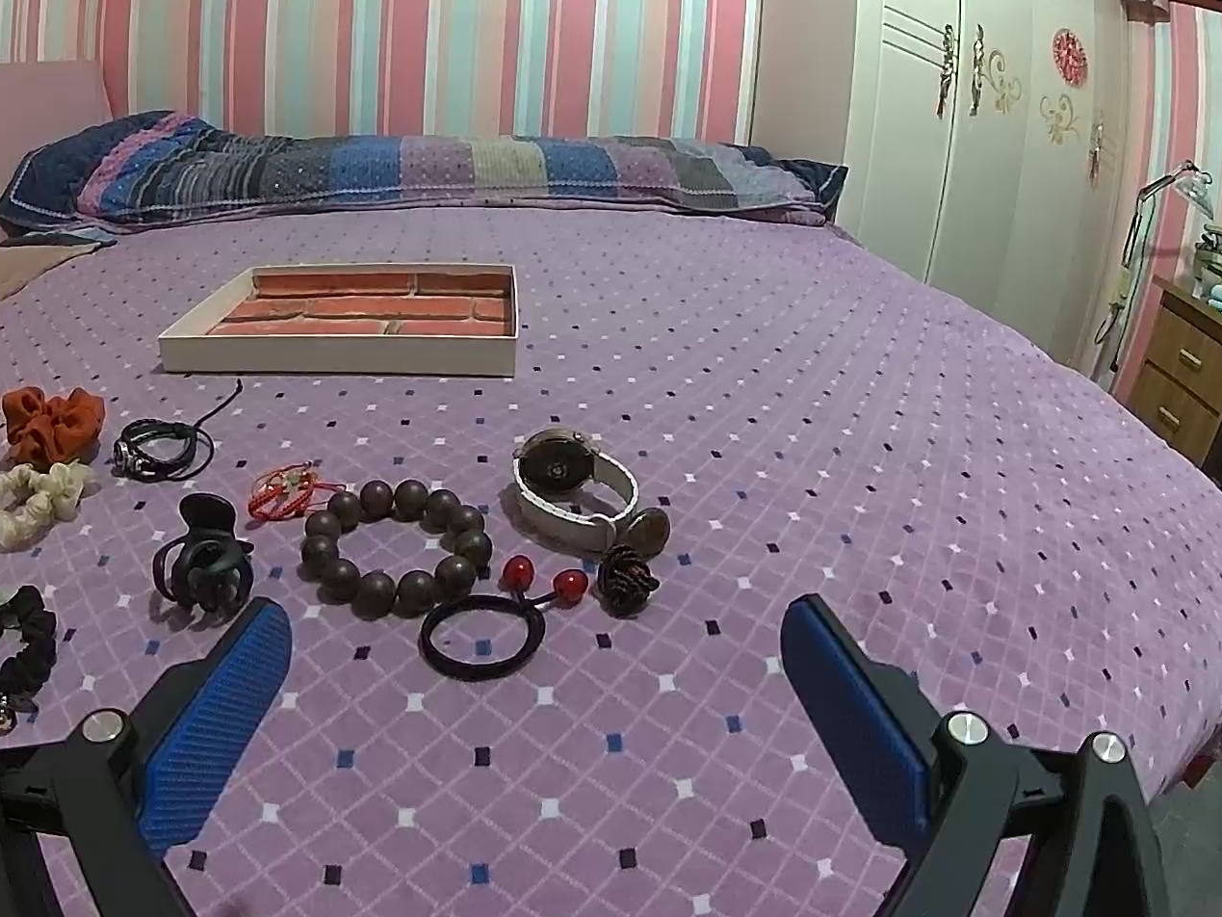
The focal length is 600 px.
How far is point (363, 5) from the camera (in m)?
1.487
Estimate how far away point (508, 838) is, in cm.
18.3
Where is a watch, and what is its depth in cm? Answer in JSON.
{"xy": [555, 463], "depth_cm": 34.5}
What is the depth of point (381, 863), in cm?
17.0
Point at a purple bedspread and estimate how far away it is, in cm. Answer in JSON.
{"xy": [832, 429], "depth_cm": 44.7}
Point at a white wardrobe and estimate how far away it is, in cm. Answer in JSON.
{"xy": [976, 77], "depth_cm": 116.6}
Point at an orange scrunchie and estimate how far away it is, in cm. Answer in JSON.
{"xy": [57, 429], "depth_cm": 31.2}
